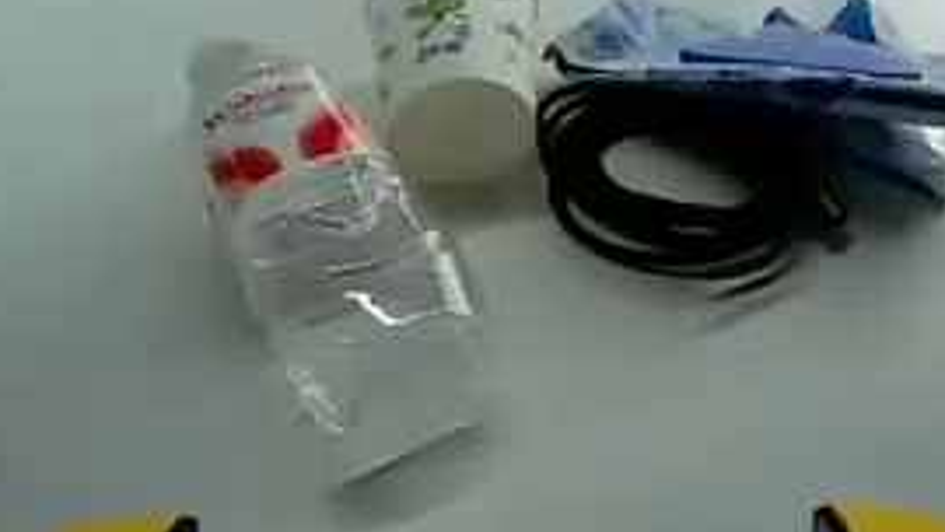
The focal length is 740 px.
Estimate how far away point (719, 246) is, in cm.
26.0
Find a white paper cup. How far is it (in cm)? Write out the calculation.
Location: (449, 8)
Endpoints: (376, 66), (533, 66)
Size in pixels = 533 − 376 = 157 px
Real size ≈ 5.6 cm
Distance from the camera = focal length × real size / size in pixels = 740 × 5.6 / 157 = 26.4 cm
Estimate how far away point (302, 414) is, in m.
0.20
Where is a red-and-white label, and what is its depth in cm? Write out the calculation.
Location: (278, 124)
Endpoints: (209, 157), (338, 102)
Size in pixels = √((338 − 209)² + (157 − 102)²) = 140 px
Real size ≈ 4.2 cm
Distance from the camera = focal length × real size / size in pixels = 740 × 4.2 / 140 = 22.2 cm
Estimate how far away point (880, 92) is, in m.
0.27
